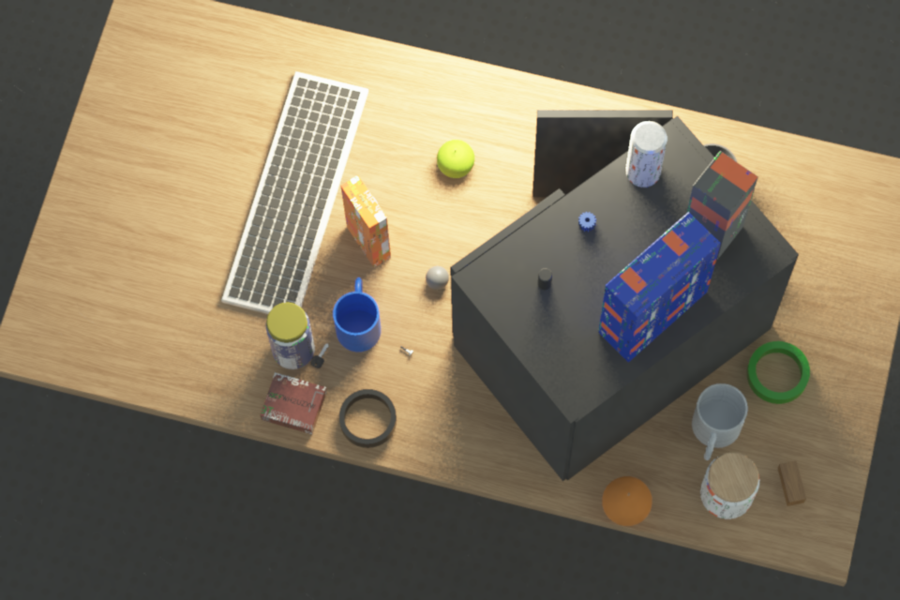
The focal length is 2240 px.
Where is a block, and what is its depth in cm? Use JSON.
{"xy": [791, 483], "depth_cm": 358.4}
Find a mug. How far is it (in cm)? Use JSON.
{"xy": [719, 416], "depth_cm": 364.6}
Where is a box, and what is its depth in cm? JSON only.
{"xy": [658, 287], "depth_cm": 316.6}
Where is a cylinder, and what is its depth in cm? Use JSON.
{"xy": [545, 278], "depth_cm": 334.7}
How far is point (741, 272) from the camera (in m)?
3.389
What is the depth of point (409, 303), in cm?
372.4
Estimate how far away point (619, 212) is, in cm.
342.5
